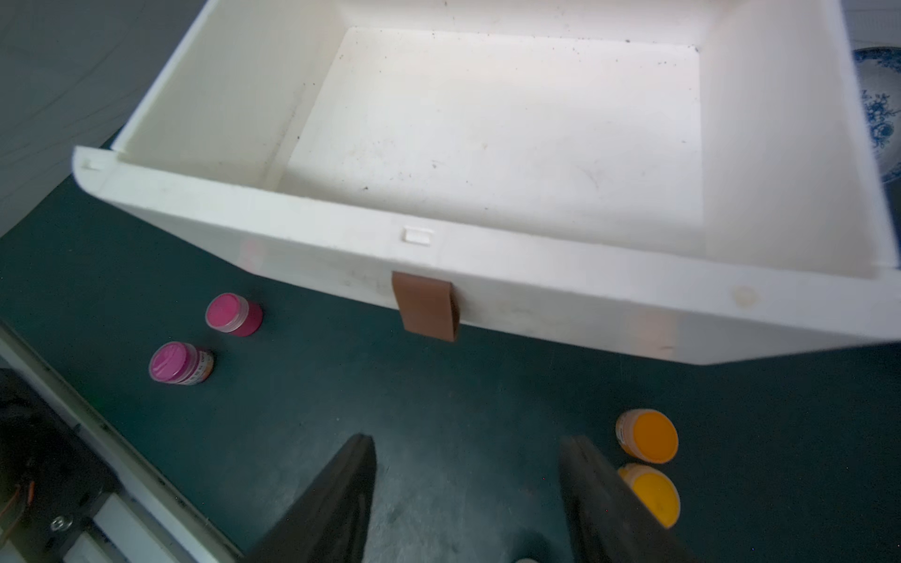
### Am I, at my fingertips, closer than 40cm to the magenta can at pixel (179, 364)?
Yes

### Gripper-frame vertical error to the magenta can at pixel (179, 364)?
Down by 10.7cm

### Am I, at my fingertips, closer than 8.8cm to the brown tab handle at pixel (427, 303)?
Yes

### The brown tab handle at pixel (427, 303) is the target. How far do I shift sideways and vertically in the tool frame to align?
Left by 1.0cm / up by 3.1cm

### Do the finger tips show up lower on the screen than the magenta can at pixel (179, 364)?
Yes

